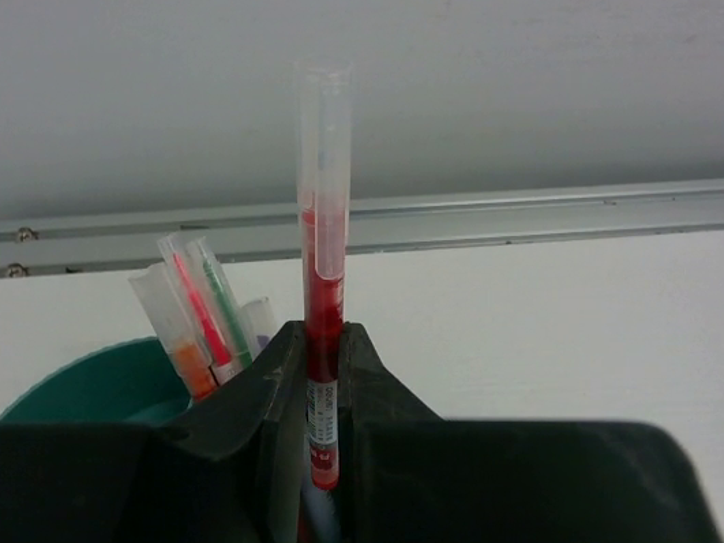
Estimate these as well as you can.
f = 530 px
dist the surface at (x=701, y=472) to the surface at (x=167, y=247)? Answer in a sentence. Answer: The direct distance between the surface at (x=701, y=472) and the surface at (x=167, y=247) works out to 284 mm.
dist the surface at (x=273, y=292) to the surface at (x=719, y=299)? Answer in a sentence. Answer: The direct distance between the surface at (x=273, y=292) and the surface at (x=719, y=299) works out to 272 mm.
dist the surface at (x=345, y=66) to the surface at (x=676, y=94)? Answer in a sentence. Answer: The direct distance between the surface at (x=345, y=66) and the surface at (x=676, y=94) works out to 223 mm.
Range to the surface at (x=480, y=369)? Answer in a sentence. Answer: The z-distance from the camera to the surface at (x=480, y=369) is 303 mm.
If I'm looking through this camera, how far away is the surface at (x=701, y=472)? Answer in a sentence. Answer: The range from the camera to the surface at (x=701, y=472) is 277 mm.
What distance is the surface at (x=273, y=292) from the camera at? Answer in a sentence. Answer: The camera is separated from the surface at (x=273, y=292) by 325 mm.
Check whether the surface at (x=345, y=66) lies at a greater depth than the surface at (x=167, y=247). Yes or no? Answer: Yes
